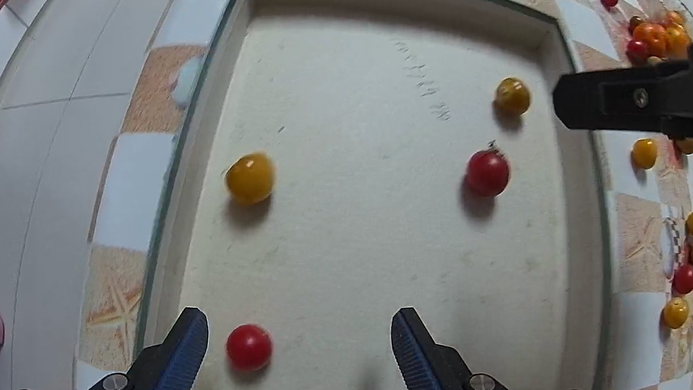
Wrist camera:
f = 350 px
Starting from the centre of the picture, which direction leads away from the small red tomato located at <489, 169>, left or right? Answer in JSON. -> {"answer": "left"}
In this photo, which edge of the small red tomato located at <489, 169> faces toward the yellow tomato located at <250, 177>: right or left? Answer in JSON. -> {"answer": "left"}
